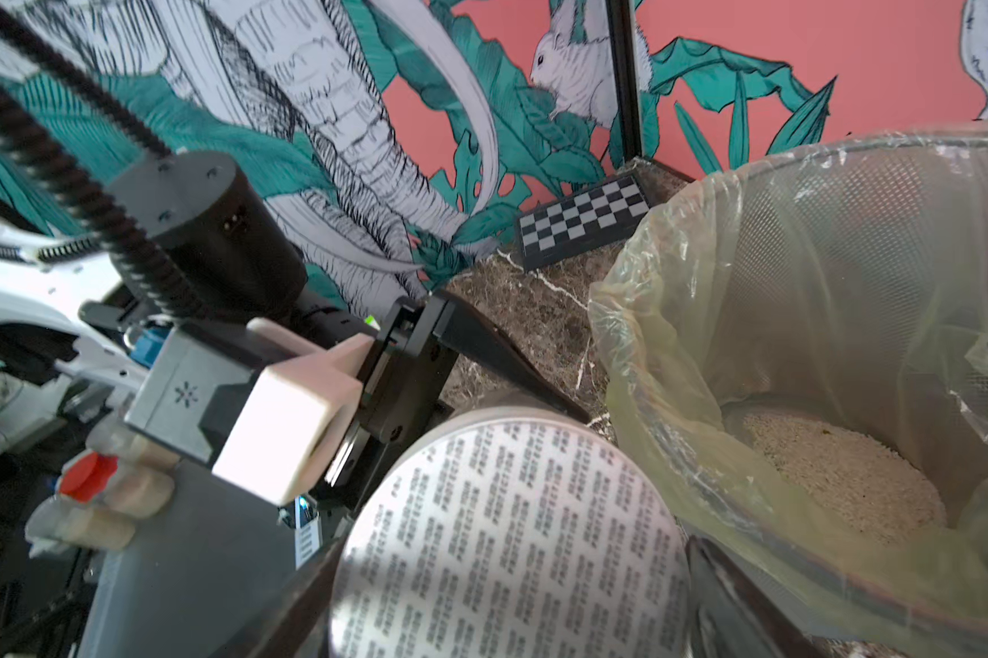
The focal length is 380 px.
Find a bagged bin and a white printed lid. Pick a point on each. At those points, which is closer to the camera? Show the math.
Bagged bin: pixel (843, 277), depth: about 29.1 cm
White printed lid: pixel (514, 561), depth: about 7.2 cm
Comparison: 7.2 < 29.1
Closer to the camera: white printed lid
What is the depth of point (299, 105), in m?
0.562
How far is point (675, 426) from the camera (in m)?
0.175
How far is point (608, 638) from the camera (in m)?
0.069
